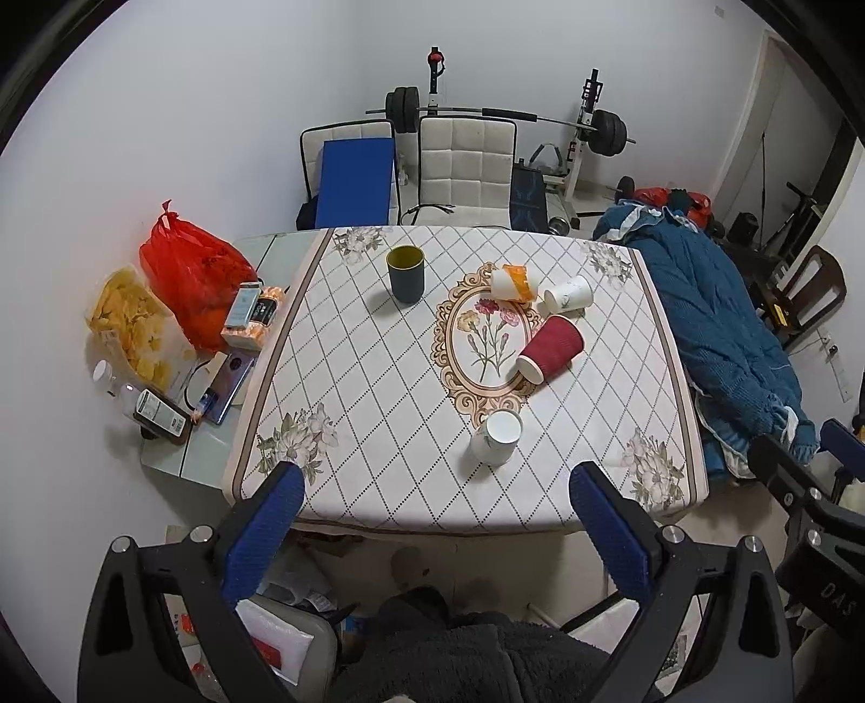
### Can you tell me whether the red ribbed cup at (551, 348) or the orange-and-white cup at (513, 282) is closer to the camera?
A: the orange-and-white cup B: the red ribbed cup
B

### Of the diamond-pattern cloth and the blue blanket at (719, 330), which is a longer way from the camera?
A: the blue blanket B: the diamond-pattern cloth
A

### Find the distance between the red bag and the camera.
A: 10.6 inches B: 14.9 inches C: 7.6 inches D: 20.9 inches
D

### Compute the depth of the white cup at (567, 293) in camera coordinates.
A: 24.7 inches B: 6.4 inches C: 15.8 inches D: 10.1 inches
A

